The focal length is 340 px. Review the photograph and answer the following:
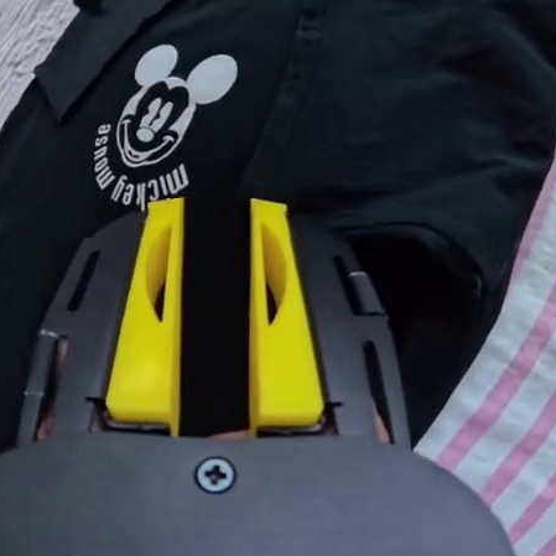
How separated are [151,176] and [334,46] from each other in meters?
0.14

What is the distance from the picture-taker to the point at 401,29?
0.530ft

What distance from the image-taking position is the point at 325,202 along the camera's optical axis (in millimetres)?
170

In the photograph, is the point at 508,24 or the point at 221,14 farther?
the point at 221,14

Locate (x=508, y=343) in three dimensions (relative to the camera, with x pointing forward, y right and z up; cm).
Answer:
(14.3, 10.5, -3.4)

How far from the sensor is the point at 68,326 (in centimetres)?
6.9

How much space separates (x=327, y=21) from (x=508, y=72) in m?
0.11

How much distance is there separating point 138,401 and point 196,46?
0.25 m

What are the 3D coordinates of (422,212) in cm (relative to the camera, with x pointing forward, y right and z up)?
(15.3, 6.8, 2.8)

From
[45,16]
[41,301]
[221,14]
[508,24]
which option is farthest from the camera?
[45,16]

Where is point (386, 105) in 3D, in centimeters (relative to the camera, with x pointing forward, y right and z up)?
(16.3, 6.0, 8.6)

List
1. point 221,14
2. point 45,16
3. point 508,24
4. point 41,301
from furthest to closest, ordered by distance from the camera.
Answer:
point 45,16 → point 41,301 → point 221,14 → point 508,24

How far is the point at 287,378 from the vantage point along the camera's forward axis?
71mm

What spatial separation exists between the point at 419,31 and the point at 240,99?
11.7 centimetres

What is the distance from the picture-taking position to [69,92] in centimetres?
25.0

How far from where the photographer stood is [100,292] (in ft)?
0.25

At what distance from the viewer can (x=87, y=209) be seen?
0.23 metres

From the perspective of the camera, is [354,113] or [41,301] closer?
[354,113]

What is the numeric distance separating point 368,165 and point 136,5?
0.27 m

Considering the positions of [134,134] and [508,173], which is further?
[134,134]

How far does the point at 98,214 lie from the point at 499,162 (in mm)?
251

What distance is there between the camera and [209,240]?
0.634 feet

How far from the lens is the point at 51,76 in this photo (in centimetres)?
26.6
